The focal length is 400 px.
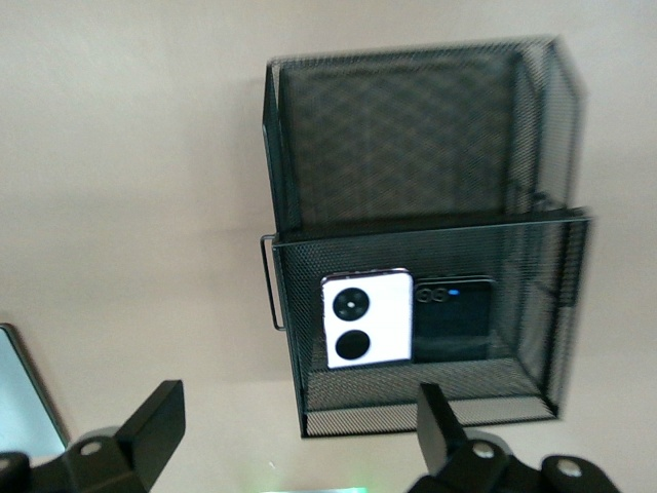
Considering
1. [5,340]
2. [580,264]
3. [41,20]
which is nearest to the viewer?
[580,264]

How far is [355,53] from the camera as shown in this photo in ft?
1.293

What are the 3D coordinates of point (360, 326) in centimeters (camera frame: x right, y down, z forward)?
(2.6, 6.7, 34.1)

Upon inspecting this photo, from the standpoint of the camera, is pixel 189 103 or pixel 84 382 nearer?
pixel 189 103

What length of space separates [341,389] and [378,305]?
13.6 centimetres

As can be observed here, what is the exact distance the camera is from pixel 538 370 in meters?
0.395

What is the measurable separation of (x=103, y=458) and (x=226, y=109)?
0.372 metres

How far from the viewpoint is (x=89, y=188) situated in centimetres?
43.9

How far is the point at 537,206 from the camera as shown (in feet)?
1.232

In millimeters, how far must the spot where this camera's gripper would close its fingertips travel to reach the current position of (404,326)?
195

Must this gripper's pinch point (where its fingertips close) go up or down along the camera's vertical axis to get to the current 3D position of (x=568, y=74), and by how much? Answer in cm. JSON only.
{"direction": "up", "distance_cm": 19.4}

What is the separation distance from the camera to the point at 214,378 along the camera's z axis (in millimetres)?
532

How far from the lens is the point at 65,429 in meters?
0.561

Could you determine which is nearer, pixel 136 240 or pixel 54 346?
pixel 136 240

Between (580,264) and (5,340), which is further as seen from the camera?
(5,340)

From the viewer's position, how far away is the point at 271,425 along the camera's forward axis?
0.562 meters

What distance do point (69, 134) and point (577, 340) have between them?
658 mm

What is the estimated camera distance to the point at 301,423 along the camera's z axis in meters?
0.376

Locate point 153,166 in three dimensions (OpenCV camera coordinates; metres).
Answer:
(-0.194, -0.089, 0.432)

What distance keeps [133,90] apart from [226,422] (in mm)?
440

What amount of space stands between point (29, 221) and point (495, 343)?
1.855 feet

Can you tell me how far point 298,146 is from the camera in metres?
0.425

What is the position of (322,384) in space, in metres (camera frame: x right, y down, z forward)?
(-0.009, 0.147, 0.427)

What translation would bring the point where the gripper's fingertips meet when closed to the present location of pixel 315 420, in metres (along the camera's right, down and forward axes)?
(-0.004, 0.108, 0.221)

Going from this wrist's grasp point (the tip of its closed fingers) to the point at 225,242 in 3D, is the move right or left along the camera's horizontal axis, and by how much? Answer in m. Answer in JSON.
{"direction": "left", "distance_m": 0.112}

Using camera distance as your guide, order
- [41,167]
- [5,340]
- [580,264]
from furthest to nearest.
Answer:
[5,340]
[41,167]
[580,264]

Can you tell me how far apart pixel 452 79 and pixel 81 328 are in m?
0.529
